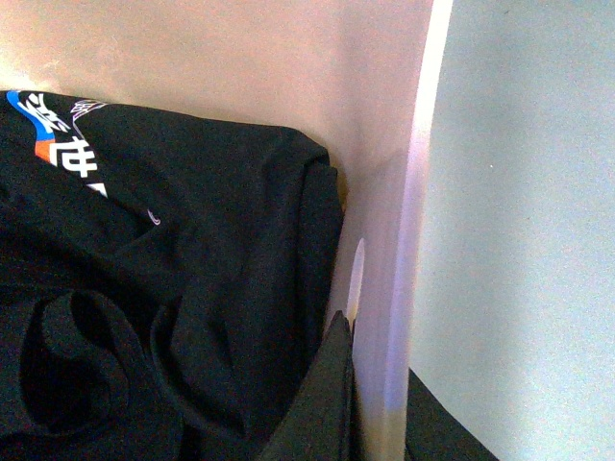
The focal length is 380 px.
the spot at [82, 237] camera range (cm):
21.9
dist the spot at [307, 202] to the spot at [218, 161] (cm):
5.4
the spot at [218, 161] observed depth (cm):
19.8
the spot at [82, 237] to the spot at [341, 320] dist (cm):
18.9
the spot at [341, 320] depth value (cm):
9.1
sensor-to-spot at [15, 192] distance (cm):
22.4
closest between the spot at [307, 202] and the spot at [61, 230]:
spot at [307, 202]
